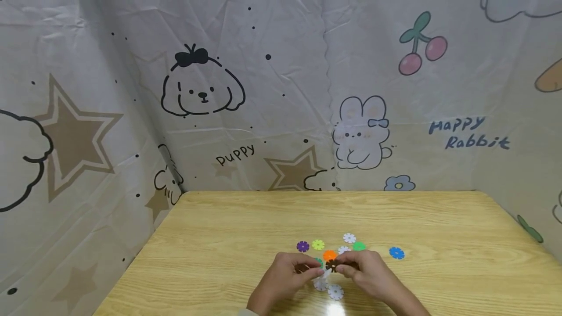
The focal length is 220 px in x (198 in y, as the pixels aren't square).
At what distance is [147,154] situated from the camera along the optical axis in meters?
0.60

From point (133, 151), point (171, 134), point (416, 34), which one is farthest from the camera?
point (171, 134)

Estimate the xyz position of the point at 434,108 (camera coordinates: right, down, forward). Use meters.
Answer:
(0.384, -0.141, 0.543)

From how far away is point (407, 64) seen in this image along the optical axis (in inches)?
19.12

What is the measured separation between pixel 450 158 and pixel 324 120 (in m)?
0.39

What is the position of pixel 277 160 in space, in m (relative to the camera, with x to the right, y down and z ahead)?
(-0.014, 0.007, 0.677)

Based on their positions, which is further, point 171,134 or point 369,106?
point 171,134

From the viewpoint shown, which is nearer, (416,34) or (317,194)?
(416,34)

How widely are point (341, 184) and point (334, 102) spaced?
30.6 cm

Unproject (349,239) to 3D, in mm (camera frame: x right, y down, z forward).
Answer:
(176, 232, 562)

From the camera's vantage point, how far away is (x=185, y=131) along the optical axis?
25.75 inches

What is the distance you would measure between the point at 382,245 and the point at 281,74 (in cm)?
54.0

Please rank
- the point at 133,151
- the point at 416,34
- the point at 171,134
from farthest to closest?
the point at 171,134 > the point at 133,151 > the point at 416,34

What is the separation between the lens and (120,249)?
1.739ft

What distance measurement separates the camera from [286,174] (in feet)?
2.33

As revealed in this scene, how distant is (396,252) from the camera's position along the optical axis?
1.699 ft

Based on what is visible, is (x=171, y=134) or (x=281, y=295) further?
(x=171, y=134)

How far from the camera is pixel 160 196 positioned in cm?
66.5

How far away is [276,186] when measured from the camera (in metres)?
0.75

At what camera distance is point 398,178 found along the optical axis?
2.240ft

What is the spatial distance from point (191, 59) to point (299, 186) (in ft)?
1.69

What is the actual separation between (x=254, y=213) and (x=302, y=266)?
0.26 m

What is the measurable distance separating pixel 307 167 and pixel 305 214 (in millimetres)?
159
